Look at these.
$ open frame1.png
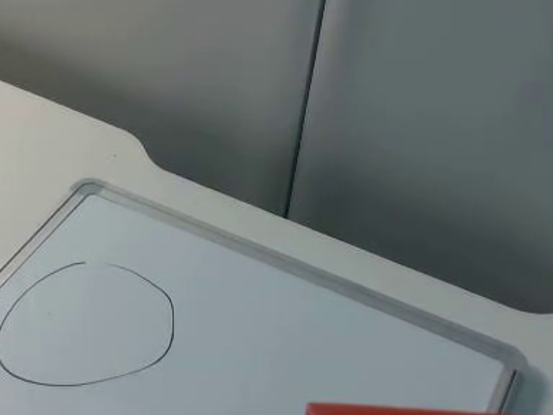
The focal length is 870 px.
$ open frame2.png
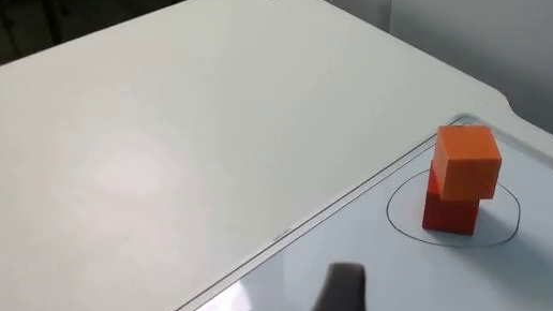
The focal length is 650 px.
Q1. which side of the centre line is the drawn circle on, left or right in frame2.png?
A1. Right

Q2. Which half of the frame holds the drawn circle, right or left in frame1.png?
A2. Left

